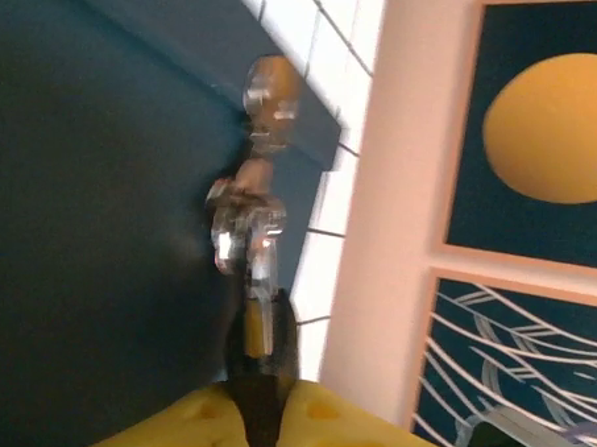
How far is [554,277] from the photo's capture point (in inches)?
24.63

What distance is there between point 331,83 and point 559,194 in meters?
0.306

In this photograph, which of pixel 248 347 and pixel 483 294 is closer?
pixel 248 347

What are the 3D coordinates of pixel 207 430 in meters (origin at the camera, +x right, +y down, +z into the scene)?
(-0.013, 0.030, 0.074)

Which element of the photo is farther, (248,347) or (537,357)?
(537,357)

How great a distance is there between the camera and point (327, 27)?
0.499m

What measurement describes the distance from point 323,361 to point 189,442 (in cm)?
66.2

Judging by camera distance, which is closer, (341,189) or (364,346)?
(341,189)

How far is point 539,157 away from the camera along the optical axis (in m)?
0.642

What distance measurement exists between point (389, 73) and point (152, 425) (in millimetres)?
693

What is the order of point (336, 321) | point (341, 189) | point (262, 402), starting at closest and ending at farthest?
1. point (262, 402)
2. point (341, 189)
3. point (336, 321)

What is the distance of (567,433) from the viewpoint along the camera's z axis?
23.95 inches

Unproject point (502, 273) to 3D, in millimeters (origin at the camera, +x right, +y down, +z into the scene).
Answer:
(243, 60, 646)

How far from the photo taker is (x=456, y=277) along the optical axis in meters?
0.664

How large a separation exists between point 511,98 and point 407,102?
12.3cm

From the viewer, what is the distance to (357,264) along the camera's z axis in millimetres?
708

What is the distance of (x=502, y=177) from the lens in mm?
655

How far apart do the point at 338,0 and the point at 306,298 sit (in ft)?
0.995

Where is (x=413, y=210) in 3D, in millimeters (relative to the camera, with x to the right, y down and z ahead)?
(146, -17, 687)

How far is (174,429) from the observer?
0.073 metres

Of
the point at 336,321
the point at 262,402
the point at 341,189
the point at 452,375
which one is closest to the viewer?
the point at 262,402

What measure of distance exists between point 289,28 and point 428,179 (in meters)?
0.328

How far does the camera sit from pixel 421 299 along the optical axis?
2.210 feet
